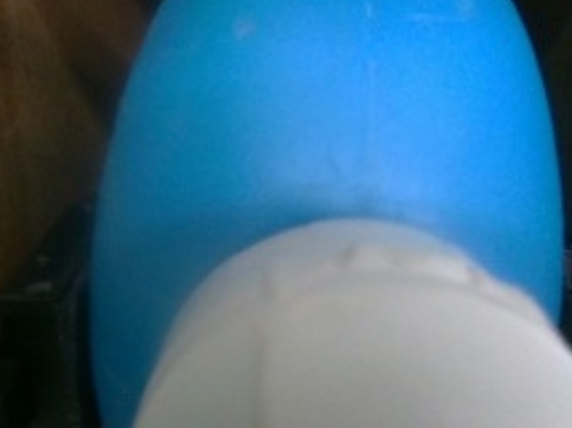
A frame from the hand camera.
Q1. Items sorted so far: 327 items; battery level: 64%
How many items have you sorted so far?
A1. 327 items

Q2. In this picture, how far from the camera is the blue bottle at 341,102, in inches? Leave out the unit.
A2. 2.8

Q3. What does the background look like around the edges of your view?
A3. It is dim and blurry, with brown on the left and dark, blackish shapes at the sides.

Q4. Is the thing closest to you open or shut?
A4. It looks shut

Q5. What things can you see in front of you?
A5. A blue bottle with a white cap

Q6. Say how far the blue bottle at 341,102 is from pixel 368,187. Use inches. Leave out the unit.
A6. 0.4

Q7. what is distance of pixel 325,123 to the camera
Use inches. Leave out the unit.
A7. 2.8

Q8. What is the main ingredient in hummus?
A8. Chickpeas

